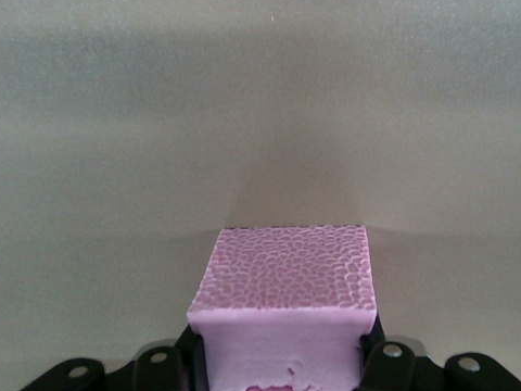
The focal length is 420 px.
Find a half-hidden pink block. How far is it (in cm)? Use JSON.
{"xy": [283, 306], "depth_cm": 12.6}
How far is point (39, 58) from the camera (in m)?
0.160
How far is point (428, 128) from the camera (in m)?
0.163
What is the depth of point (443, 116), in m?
0.162
